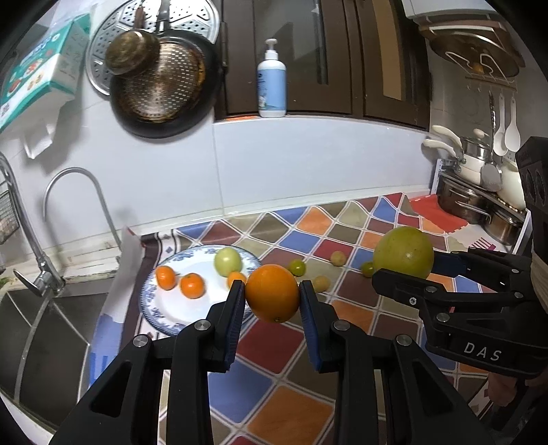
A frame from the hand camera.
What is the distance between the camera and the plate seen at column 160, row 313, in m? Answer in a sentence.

The plate seen at column 160, row 313 sits 0.267 m from the camera.

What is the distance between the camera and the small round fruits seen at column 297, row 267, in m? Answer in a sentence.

The small round fruits seen at column 297, row 267 sits 0.337 m from the camera.

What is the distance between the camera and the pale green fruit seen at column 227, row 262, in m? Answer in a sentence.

The pale green fruit seen at column 227, row 262 sits 0.333 m from the camera.

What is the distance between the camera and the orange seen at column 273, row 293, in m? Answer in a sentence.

The orange seen at column 273, row 293 sits 0.103 m from the camera.

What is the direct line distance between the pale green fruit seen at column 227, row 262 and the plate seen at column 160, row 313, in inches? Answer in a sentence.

The distance of the pale green fruit seen at column 227, row 262 from the plate seen at column 160, row 313 is about 5.4 in.

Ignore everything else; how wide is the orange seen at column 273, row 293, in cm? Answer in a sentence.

The orange seen at column 273, row 293 measures 2.8 cm across.

